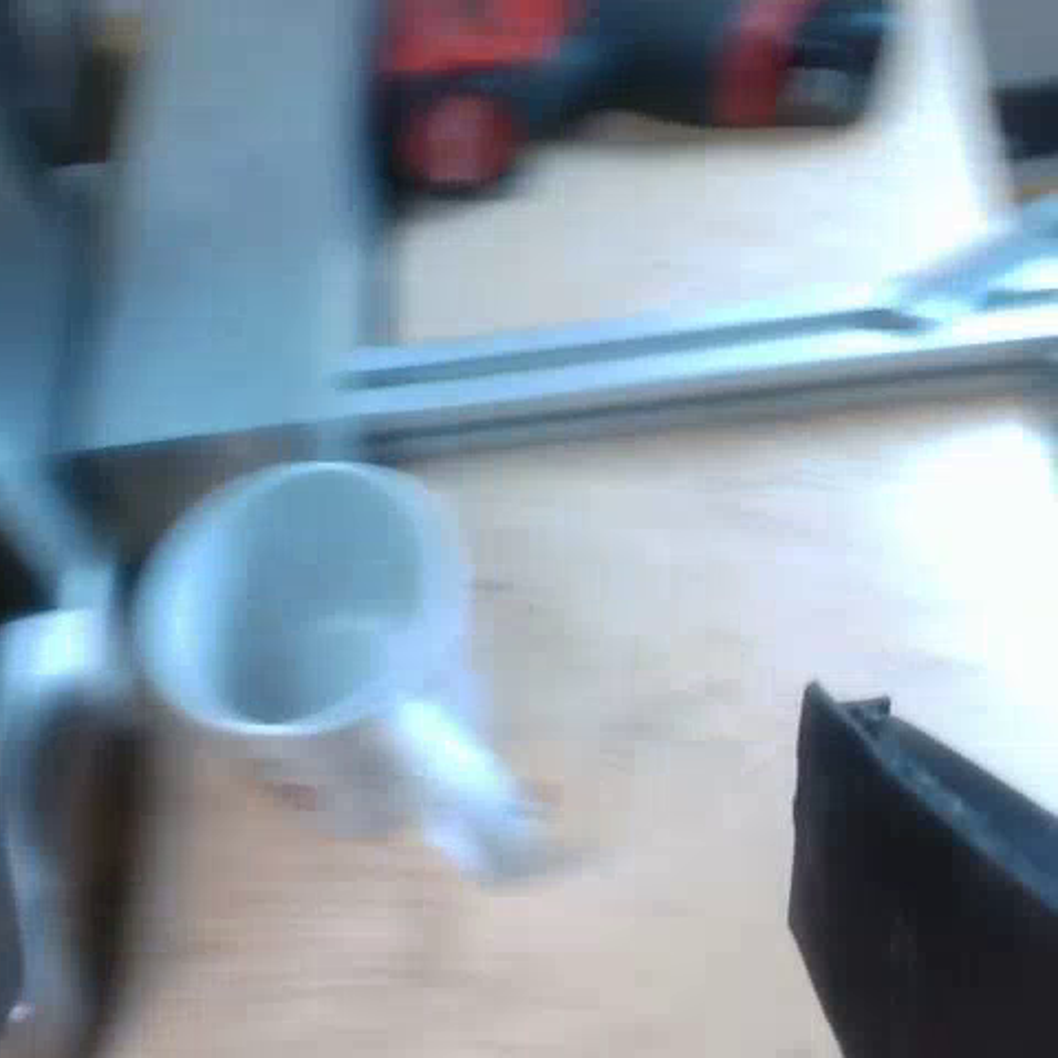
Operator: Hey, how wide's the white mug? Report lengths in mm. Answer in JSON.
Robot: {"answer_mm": 76}
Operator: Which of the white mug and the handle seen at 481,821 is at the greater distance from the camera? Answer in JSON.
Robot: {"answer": "white mug"}
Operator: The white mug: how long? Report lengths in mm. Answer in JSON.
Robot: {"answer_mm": 113}
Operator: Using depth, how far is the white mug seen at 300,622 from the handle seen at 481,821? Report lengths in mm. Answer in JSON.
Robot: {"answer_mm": 96}
